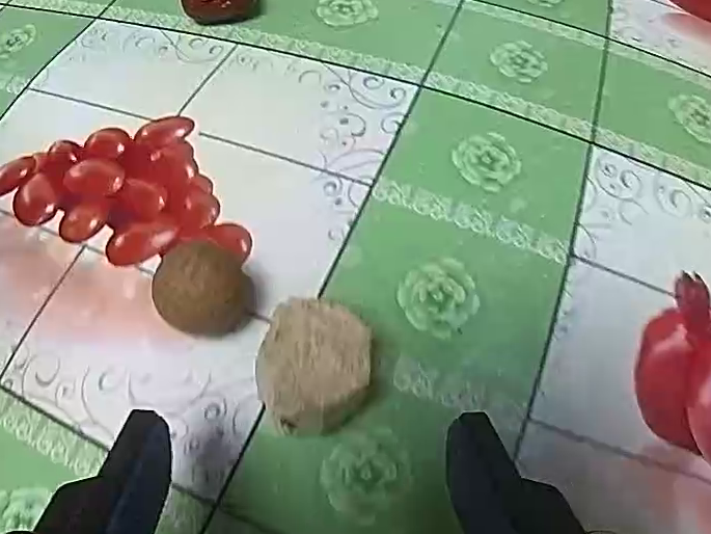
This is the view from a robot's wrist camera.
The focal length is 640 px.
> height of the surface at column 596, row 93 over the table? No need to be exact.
0 centimeters
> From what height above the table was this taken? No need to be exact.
14 centimeters
